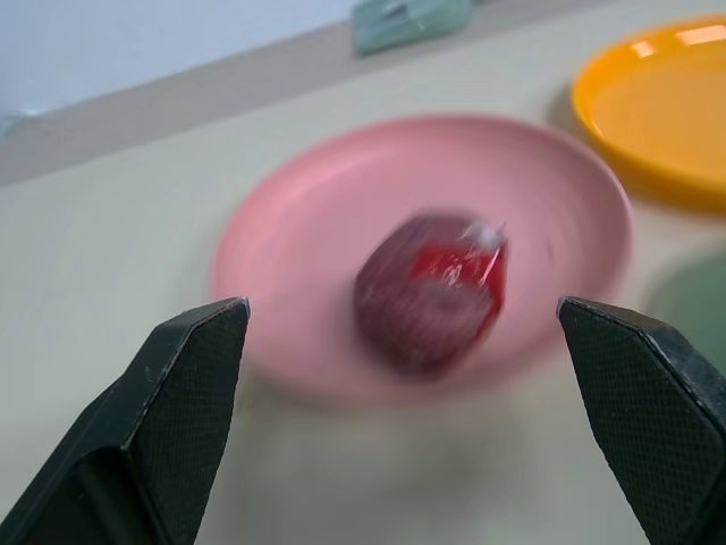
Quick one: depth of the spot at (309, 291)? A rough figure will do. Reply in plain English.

Maybe 219 mm.

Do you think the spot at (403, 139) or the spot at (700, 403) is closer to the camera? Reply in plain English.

The spot at (700, 403), it seems.

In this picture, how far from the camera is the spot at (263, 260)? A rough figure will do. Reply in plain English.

239 mm or so.

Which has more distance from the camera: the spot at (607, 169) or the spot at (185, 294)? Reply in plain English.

The spot at (185, 294) is further.

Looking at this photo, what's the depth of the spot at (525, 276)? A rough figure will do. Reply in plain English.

The camera is 195 mm from the spot at (525, 276).

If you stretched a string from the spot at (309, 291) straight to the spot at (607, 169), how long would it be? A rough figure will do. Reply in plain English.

I get 152 mm.

